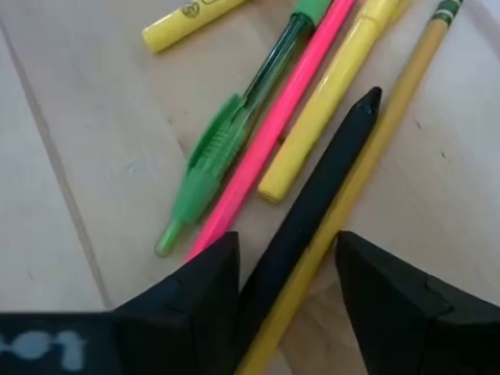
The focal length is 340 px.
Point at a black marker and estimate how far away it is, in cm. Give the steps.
Position in the image: (326, 182)
Opposite edges: (237, 331), (379, 90)
Size in pixels = sqrt((379 - 237)^2 + (331 - 90)^2) = 280 px
Actual size: about 8.3 cm
Depth = focal length * actual size / size in pixels = 340 * 8.3 / 280 = 10.1 cm
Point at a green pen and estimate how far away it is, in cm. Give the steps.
Position in the image: (227, 141)
Opposite edges: (218, 112), (251, 132)
Size in pixels = sqrt((251 - 218)^2 + (132 - 112)^2) = 39 px
Actual size: about 1.2 cm
Depth = focal length * actual size / size in pixels = 340 * 1.2 / 39 = 10.5 cm
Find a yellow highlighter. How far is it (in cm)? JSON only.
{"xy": [190, 24], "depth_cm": 11.0}
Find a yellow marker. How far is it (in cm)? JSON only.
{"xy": [326, 109], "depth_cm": 10.3}
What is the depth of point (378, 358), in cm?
7.8
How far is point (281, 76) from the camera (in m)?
0.112
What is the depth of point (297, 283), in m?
0.094
